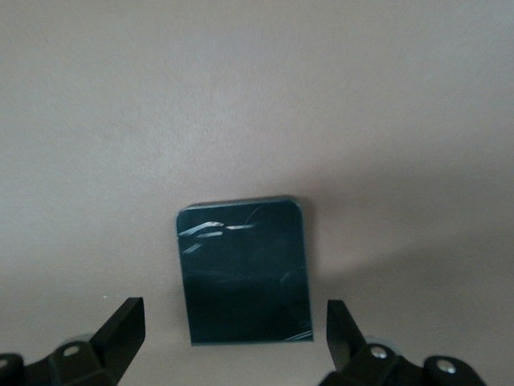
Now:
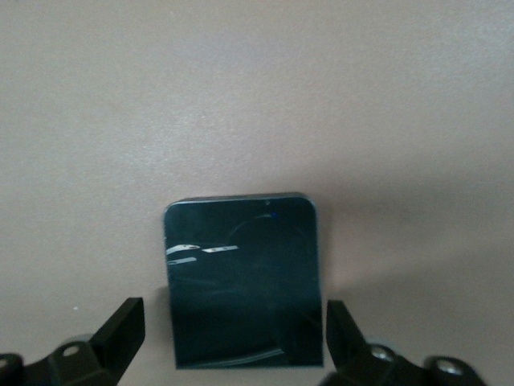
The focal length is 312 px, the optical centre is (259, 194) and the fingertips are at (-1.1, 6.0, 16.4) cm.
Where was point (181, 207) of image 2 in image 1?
[190, 212]
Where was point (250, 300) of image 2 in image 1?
[250, 287]
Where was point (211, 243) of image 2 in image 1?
[216, 240]
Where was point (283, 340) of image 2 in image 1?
[279, 319]
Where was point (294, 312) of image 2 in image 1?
[287, 295]
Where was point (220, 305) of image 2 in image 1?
[226, 292]
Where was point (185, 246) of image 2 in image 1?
[195, 243]
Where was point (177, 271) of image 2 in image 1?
[188, 264]
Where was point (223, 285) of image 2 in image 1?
[227, 275]
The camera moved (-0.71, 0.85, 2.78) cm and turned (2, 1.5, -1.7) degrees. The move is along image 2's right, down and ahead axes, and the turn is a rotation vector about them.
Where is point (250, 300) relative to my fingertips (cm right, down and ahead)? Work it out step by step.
Same point in image 1: (250, 287)
Lens distortion: small
With the camera's turn undone = (250, 287) rotated by (-2, -1.5, 1.7) degrees = (239, 299)
Parallax in x = 239 - 250 = -11 px
Pixels from centre = 239 - 259 = -20 px
Depth = (focal length * move right - pixels from centre * move ahead) / parallax = (312 * (-0.71) - (-20) * 2.78) / (-11) = (-221.52 - (-55.6)) / (-11) = -165.92 / (-11) = 15.1 cm
Right of the camera = (x - centre x) * depth / focal length = (250 - 259) * 15.1 / 312 = -0.4 cm
Down from the camera = (y - centre y) * depth / focal length = (300 - 194) * 15.1 / 312 = 5.1 cm
From the fingertips = (right, down, depth) - fingertips = (-0.4, 5.1, 15.1) - (-1.1, 6.0, 16.4) = (0.7, -0.9, -1.3) cm
Between the fingers? yes
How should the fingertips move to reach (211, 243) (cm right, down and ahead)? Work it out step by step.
Same point in image 1: (216, 240)
Lens distortion: small
With the camera's turn undone = (216, 240) rotated by (-2, -1.5, 1.7) degrees = (206, 250)
Parallax in y = 250 - 243 = 7 px, too small to triangulate
Estimated depth ≈ 14.6 cm
Right of the camera = (x - centre x) * depth / focal length = (211 - 259) * 14.6 / 312 = -2.2 cm
Down from the camera = (y - centre y) * depth / focal length = (243 - 194) * 14.6 / 312 = 2.3 cm
From the fingertips = (right, down, depth) - fingertips = (-2.2, 2.3, 14.6) - (-1.1, 6.0, 16.4) = (-1.1, -3.7, -1.8) cm
Between the fingers? no
